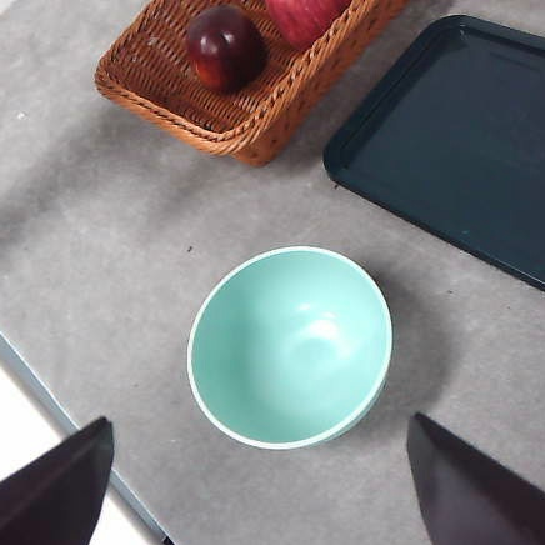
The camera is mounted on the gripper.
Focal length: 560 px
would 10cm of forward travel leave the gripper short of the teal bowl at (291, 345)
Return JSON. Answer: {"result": true}
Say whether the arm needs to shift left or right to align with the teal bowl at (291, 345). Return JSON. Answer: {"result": "right"}
